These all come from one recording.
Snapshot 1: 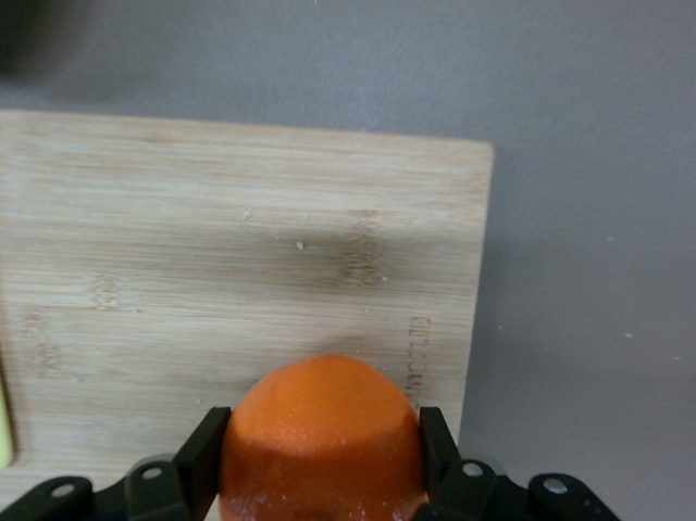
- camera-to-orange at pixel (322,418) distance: 0.13 m.
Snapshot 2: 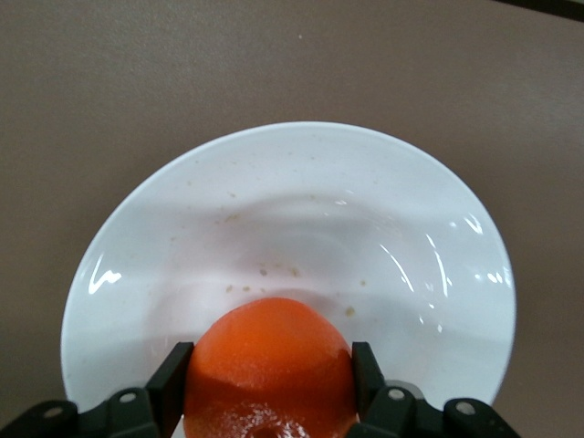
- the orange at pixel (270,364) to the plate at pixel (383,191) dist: 0.10 m.
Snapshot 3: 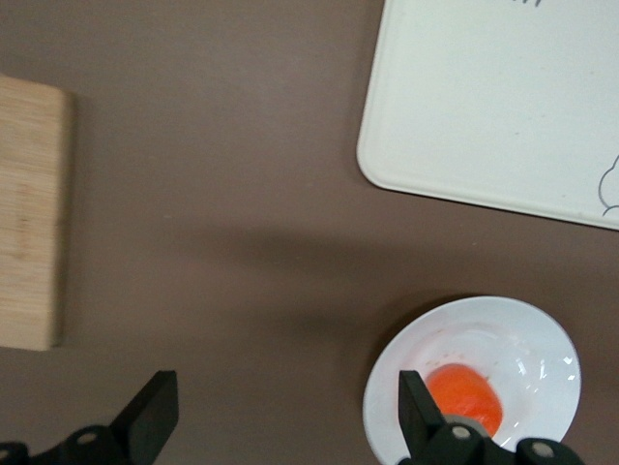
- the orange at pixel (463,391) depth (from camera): 0.36 m.
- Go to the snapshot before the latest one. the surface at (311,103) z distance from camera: 0.18 m.
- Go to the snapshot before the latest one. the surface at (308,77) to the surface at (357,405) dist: 0.15 m.
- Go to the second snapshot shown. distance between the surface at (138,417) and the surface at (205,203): 0.09 m.
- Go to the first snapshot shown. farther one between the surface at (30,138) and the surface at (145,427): The surface at (145,427).
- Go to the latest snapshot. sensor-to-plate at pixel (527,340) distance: 0.38 m.
